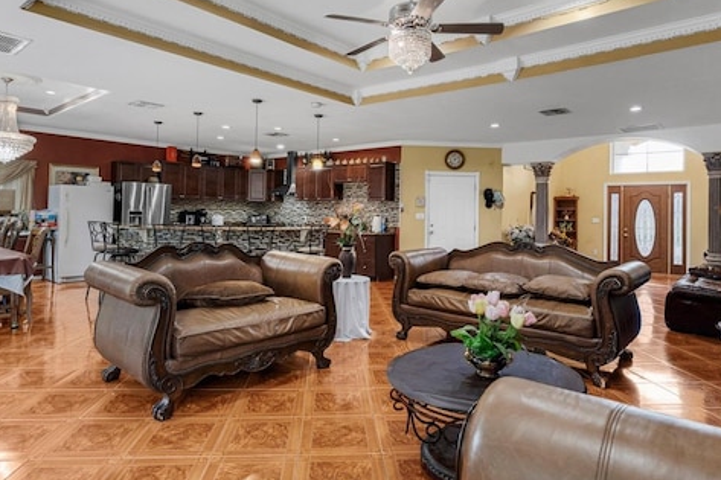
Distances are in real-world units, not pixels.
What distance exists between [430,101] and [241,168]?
19.2 ft

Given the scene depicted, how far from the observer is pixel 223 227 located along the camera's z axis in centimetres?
701

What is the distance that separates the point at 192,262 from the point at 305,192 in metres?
5.72

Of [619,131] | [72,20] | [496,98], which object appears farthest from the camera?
[619,131]

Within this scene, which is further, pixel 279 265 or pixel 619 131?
pixel 619 131

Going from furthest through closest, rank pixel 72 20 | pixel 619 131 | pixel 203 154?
1. pixel 203 154
2. pixel 619 131
3. pixel 72 20

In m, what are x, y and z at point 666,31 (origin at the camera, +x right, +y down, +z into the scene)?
(2.25, -1.54, 3.18)

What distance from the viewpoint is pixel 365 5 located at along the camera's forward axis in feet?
10.3

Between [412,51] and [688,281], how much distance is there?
4.63 metres

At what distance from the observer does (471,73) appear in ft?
14.2

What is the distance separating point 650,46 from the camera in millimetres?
3319

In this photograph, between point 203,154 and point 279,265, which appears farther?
point 203,154

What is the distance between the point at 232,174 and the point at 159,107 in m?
3.96

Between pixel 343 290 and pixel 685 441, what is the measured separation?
346cm

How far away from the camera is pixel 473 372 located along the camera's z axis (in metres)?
2.22

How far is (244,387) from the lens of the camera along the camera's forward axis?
3.15 metres

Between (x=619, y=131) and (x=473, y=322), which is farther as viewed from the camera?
(x=619, y=131)

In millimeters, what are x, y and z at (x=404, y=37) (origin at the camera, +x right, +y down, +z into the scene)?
(257, -1171, 2540)

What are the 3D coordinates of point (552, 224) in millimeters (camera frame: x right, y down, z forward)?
(4675, -388, 10937)

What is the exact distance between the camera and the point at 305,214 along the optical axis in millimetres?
9784

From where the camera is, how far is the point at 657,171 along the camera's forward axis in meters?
9.62

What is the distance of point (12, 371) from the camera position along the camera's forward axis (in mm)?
3402

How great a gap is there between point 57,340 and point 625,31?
17.6ft
